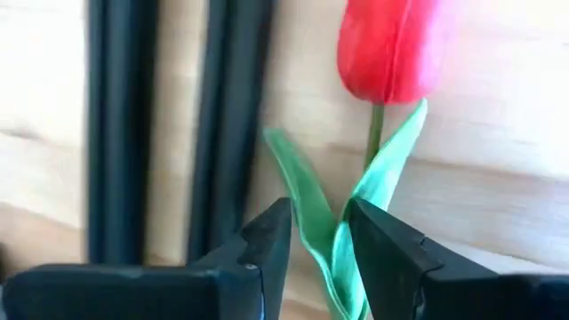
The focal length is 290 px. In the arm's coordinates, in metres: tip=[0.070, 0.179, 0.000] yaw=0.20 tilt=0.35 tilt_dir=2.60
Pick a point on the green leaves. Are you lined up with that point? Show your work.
Green leaves: pixel (331, 233)
Spot straight below the gripper: (313, 213)
Offset right in the picture ≈ 0.008 m
Offset up in the picture ≈ -0.008 m
Picture right, in the arm's axes = (cos(yaw), sin(yaw)) = (cos(0.20), sin(0.20)) = (0.980, 0.199)
Picture up, in the arm's axes = (-sin(yaw), cos(yaw)) = (-0.199, 0.980)
Move = offset right × picture right + offset up × picture up = 0.008 × (0.980, 0.199) + (-0.008) × (-0.199, 0.980) = (0.009, -0.006) m
New position = tip + move = (0.070, 0.179) + (0.009, -0.006) = (0.079, 0.173) m
Distance to move = √(0.009² + (-0.006)²) = 0.011 m
Lined up (within 0.02 m)? 0.011 < 0.02, so yes
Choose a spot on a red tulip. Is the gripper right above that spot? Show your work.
Red tulip: pixel (386, 49)
Spot straight below the gripper: (313, 213)
Offset right in the picture ≈ 0.024 m
Offset up in the picture ≈ 0.054 m
Picture right, in the arm's axes = (cos(yaw), sin(yaw)) = (cos(0.20), sin(0.20)) = (0.980, 0.199)
Picture up, in the arm's axes = (-sin(yaw), cos(yaw)) = (-0.199, 0.980)
Move = offset right × picture right + offset up × picture up = 0.024 × (0.980, 0.199) + 0.054 × (-0.199, 0.980) = (0.013, 0.058) m
New position = tip + move = (0.070, 0.179) + (0.013, 0.058) = (0.083, 0.237) m
Distance to move = √(0.013² + 0.058²) = 0.059 m
Lined up (within 0.02 m)? 0.059 ≥ 0.02, so no
